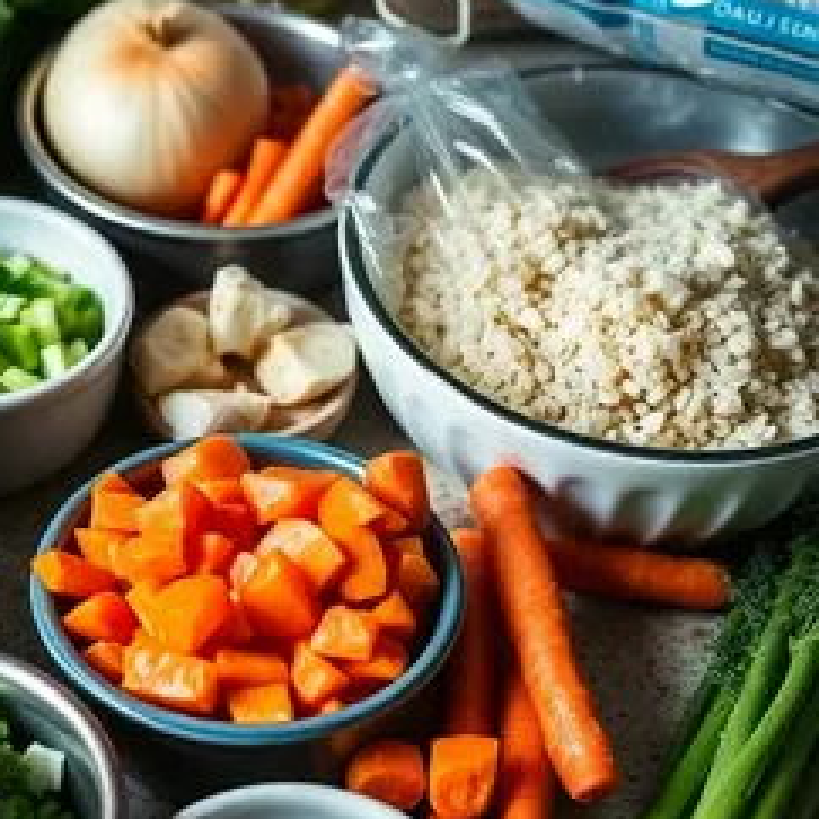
1. i wonder if the blue rimmed bowl seen at x=221, y=742 is wider than 12 inches
(yes/no)
no
2. Along the viewing direction, how far away is the blue rimmed bowl seen at x=221, y=742?
Depth: 40.9 inches.
